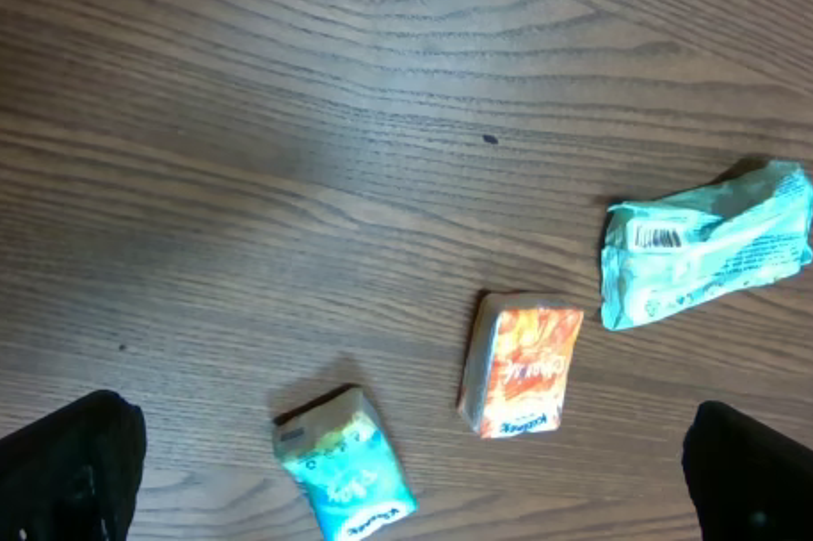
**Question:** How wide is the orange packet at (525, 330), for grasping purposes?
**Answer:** 5.3 cm wide.

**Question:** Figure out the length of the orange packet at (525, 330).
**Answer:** That's around 7.8 cm.

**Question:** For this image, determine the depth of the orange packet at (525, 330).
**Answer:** Approximately 29.7 cm.

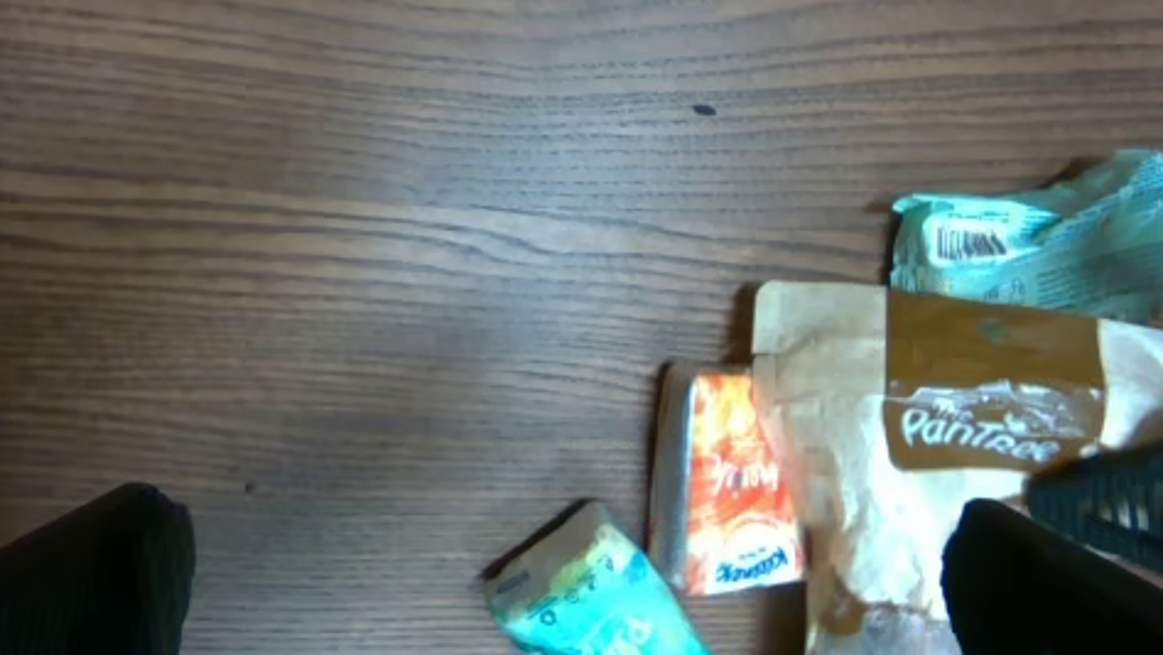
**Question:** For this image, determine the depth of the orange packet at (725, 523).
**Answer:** Approximately 27.3 cm.

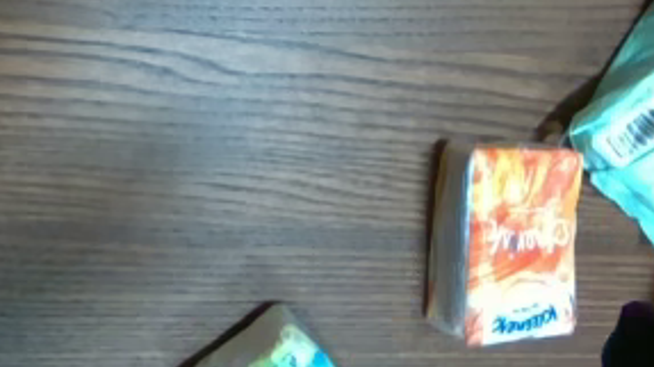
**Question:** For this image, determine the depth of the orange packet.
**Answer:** Approximately 27.8 cm.

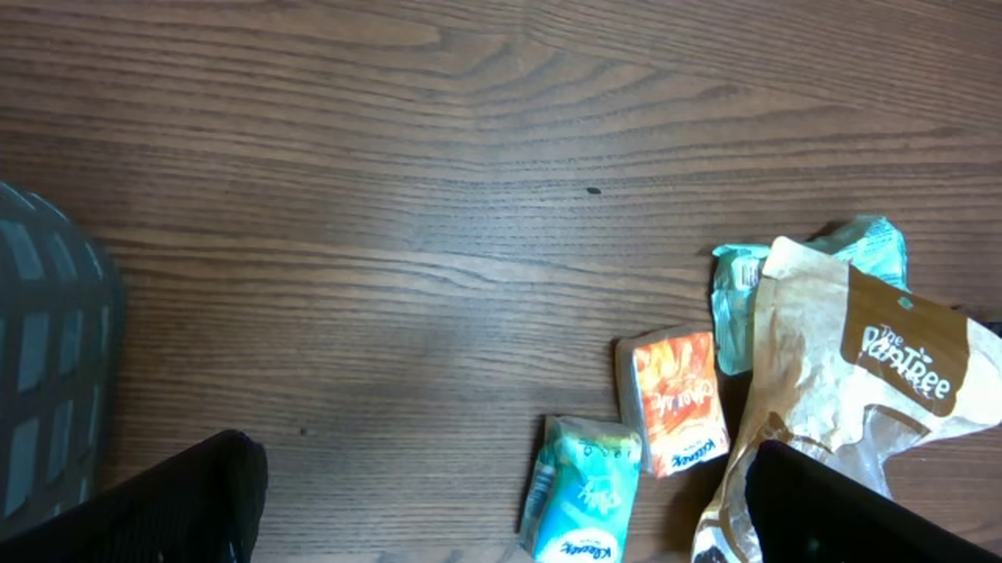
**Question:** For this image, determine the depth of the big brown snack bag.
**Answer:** Approximately 25.7 cm.

